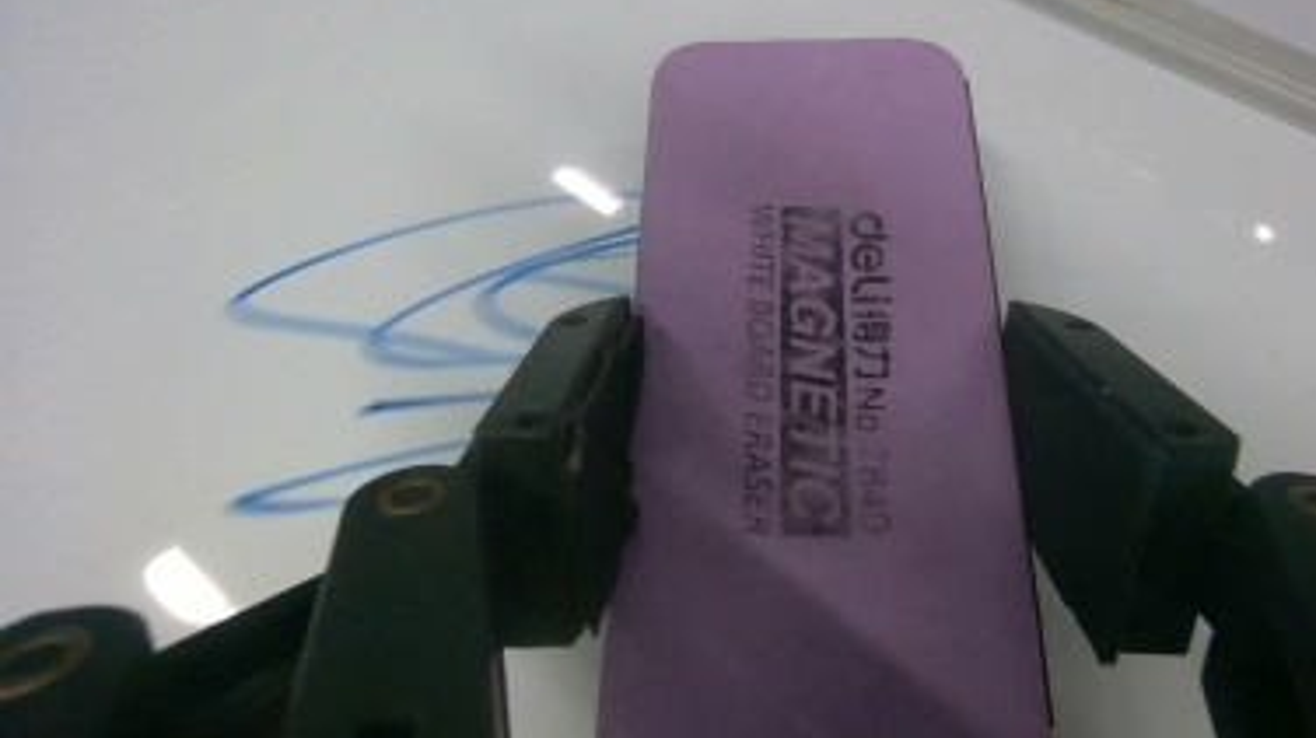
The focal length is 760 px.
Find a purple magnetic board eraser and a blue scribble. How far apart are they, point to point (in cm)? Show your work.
Purple magnetic board eraser: pixel (820, 613), depth ≈ 8.0 cm
Blue scribble: pixel (400, 348), depth ≈ 13.4 cm
Gap in the image plane ≈ 7.3 cm
Depth gap = 13.4 - 8.0 = 5.4 cm
Total distance = √(gap in the image plane² + depth gap²) = √(7.3² + 5.4²) = 9.1 cm
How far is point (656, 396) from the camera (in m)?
0.090
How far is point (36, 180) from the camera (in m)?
0.151
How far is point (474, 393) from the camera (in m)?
0.130
